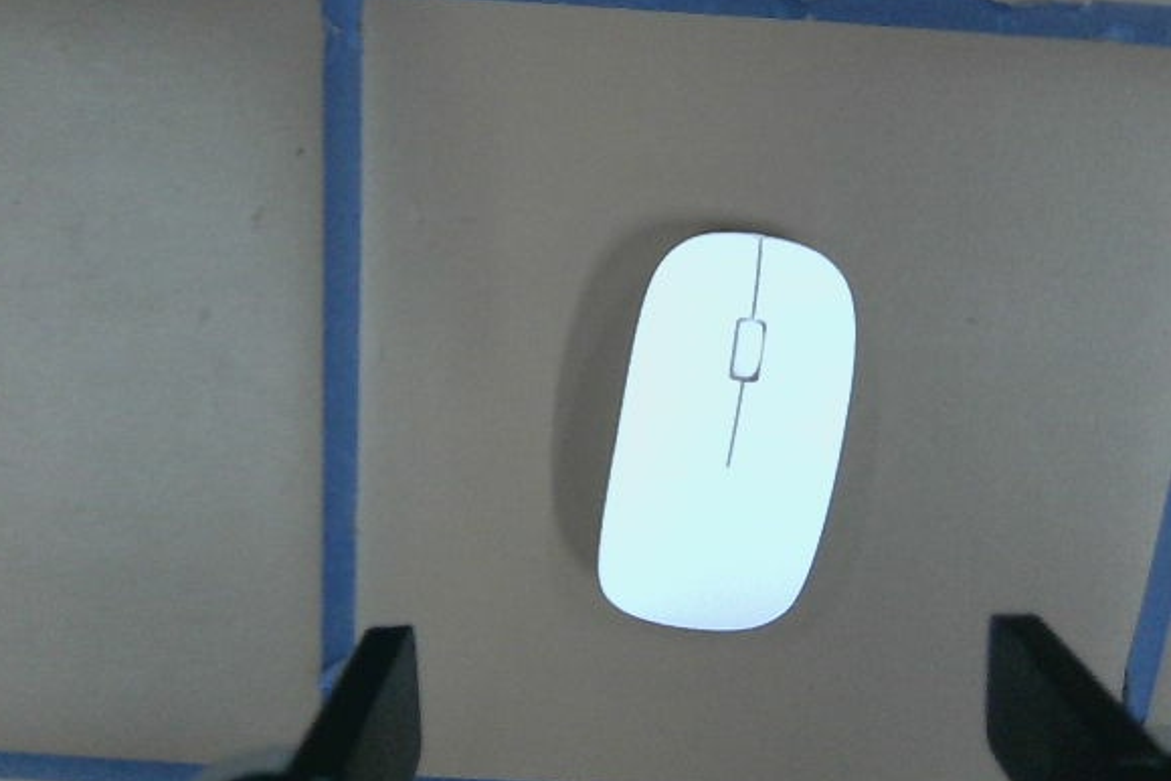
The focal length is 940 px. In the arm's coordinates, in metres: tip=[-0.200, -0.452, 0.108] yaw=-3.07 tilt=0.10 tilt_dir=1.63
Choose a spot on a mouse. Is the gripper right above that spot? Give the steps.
Mouse: at (737, 391)
Going straight down, the gripper lands at: (675, 469)
Offset right in the image ≈ 0.016 m
Offset up in the image ≈ 0.021 m
Image right, in the arm's axes = (cos(yaw), sin(yaw)) = (cos(-3.07), sin(-3.07)) = (-0.997, -0.072)
Image up, in the arm's axes = (-sin(yaw), cos(yaw)) = (0.072, -0.997)
Move = offset right × image right + offset up × image up = 0.016 × (-0.997, -0.072) + 0.021 × (0.072, -0.997) = (-0.014, -0.022) m
New position = tip + move = (-0.200, -0.452) + (-0.014, -0.022) = (-0.214, -0.474) m
Distance to move = √((-0.014)² + (-0.022)²) = 0.026 m
Lined up (within 0.02 m)? 0.026 ≥ 0.02, so no
